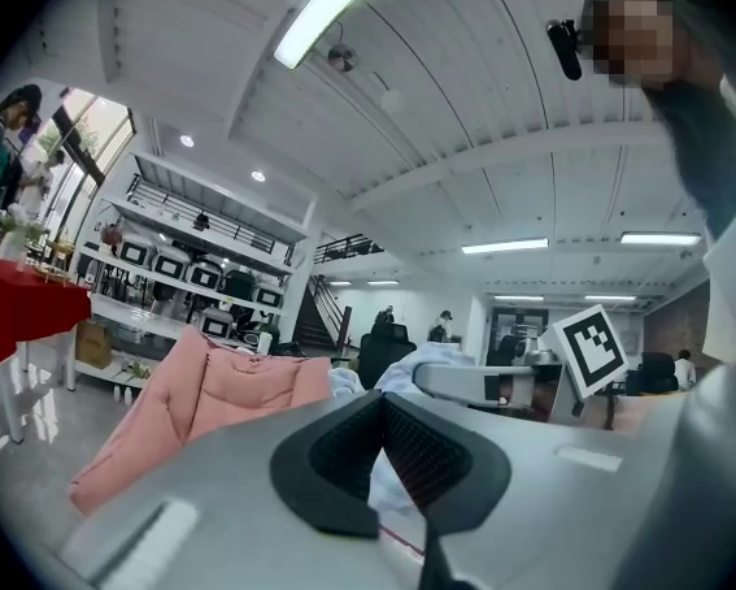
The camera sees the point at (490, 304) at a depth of 492.4 cm.
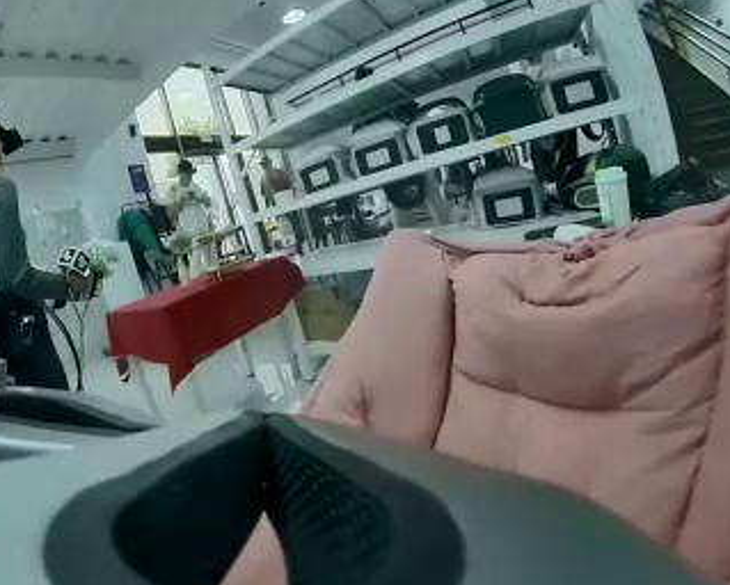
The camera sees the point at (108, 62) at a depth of 218.9 cm.
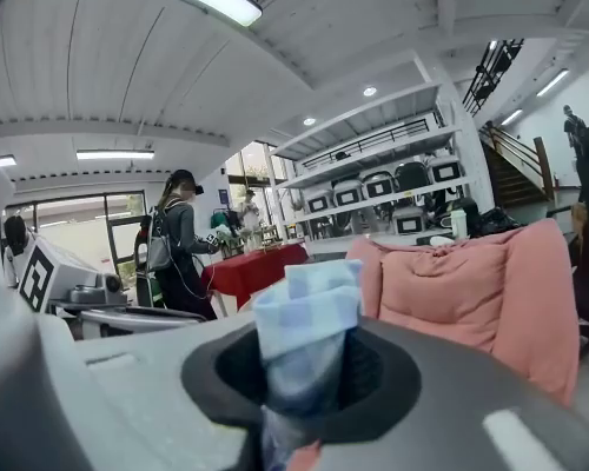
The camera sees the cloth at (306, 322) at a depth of 7.2 cm.
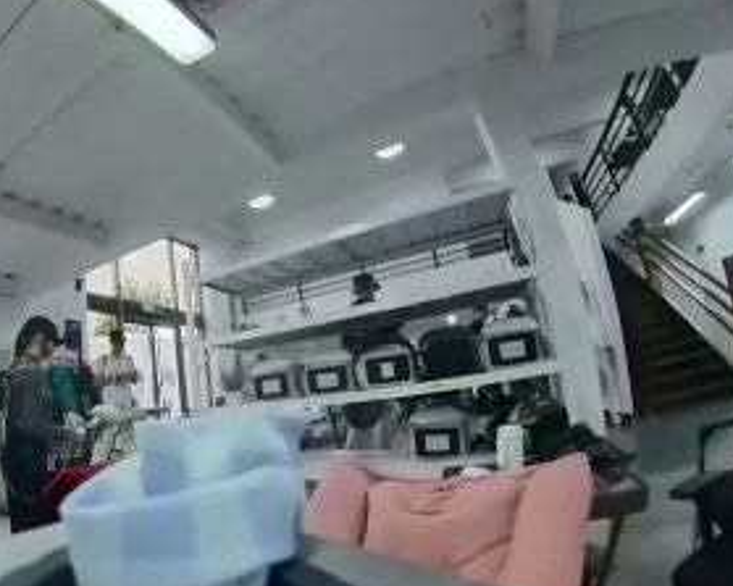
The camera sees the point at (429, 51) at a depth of 260.2 cm.
